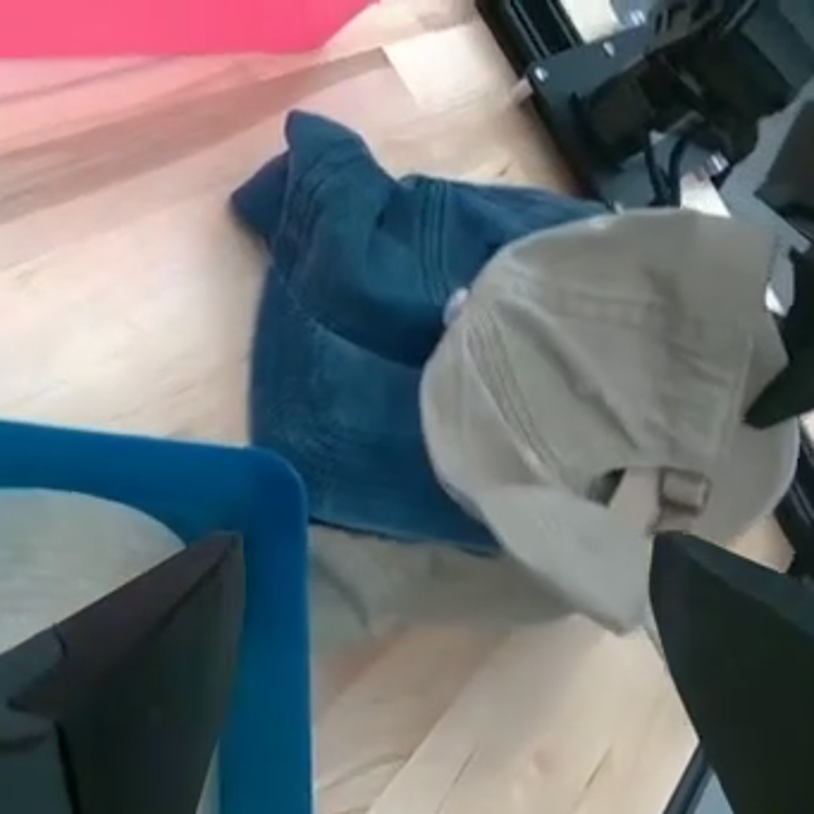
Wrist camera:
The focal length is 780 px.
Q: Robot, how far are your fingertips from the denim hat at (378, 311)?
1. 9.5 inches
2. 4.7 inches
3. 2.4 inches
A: 1
